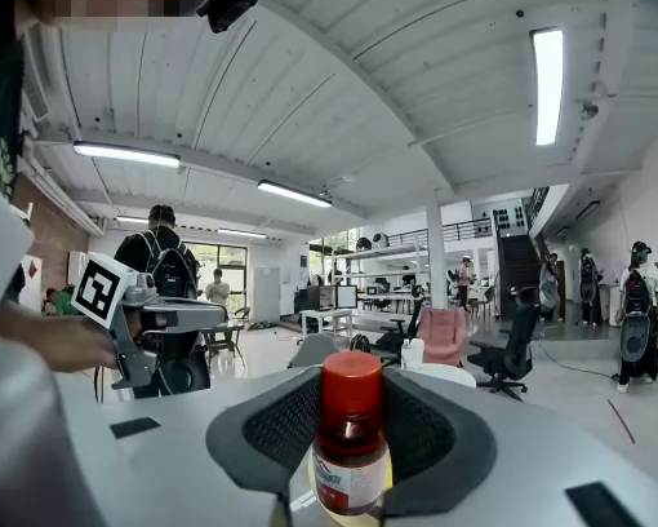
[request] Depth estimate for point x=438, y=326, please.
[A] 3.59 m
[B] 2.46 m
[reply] [B]
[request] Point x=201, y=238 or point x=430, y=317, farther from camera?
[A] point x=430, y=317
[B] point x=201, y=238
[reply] [B]
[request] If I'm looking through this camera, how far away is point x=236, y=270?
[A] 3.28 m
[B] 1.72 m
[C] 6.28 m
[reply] [C]
